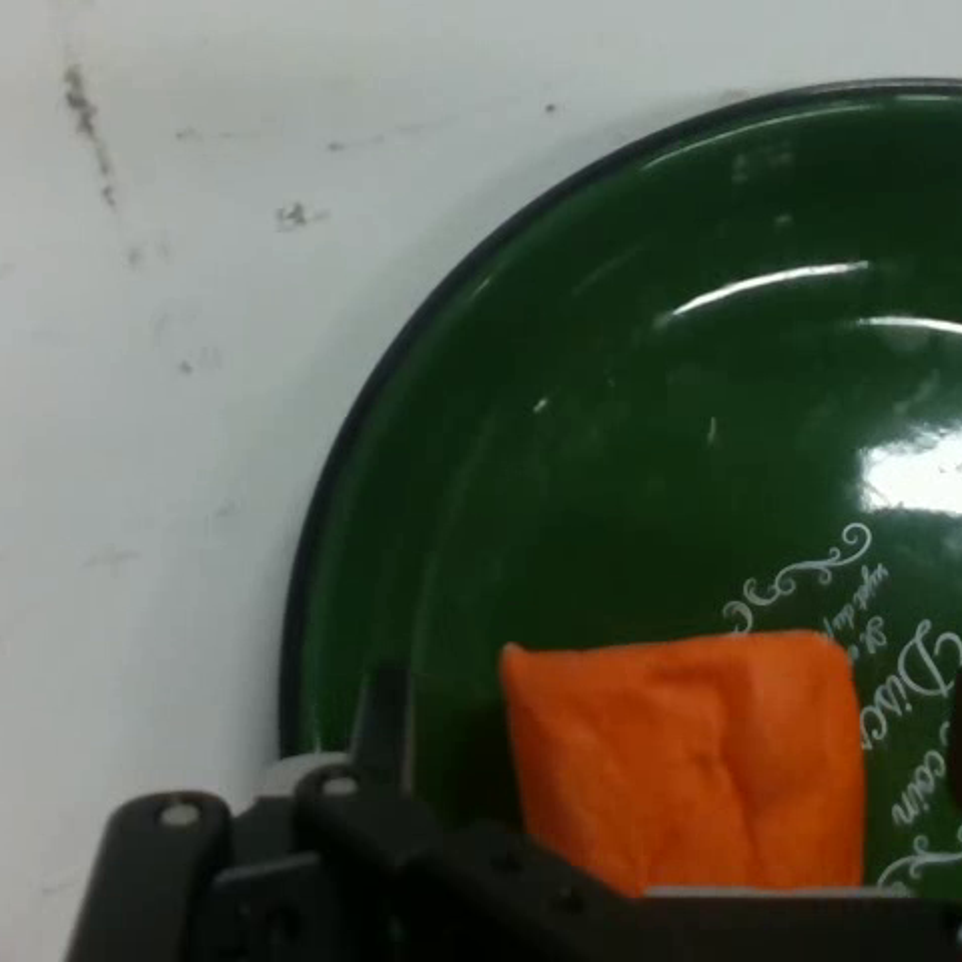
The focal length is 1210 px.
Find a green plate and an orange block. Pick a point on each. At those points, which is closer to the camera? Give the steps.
Green plate: pixel (676, 421), depth ≈ 24.9 cm
Orange block: pixel (696, 758), depth ≈ 18.7 cm
Depths: 18.7 < 24.9
Answer: orange block
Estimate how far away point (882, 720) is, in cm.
23.2
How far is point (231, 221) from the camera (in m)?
0.273
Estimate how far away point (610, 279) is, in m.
0.246
